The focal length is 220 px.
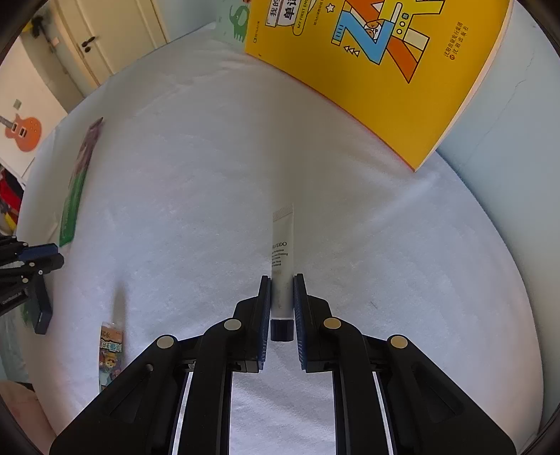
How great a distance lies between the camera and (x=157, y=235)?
16.0 centimetres

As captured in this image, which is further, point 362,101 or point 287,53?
point 287,53

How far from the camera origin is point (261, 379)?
11.6cm

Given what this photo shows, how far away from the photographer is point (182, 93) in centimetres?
24.1

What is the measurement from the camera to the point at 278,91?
219 millimetres

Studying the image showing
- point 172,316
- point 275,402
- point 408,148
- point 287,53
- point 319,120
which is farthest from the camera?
point 287,53

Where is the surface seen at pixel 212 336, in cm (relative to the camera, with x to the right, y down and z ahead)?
(-2.3, 3.8, 6.7)

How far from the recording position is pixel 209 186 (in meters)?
0.173

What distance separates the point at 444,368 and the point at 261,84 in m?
0.337

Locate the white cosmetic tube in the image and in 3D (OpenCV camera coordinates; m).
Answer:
(283, 260), at (0.002, 0.019, 0.127)

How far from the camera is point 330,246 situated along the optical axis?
146 mm

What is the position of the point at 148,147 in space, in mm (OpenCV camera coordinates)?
(-146, -90, 203)

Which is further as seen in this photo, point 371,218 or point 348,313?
point 371,218

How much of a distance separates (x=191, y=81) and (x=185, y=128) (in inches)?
4.79

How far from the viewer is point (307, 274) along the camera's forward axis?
141mm

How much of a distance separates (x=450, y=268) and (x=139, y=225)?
25.9 centimetres

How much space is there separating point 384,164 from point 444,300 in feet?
0.398

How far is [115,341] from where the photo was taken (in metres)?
0.116
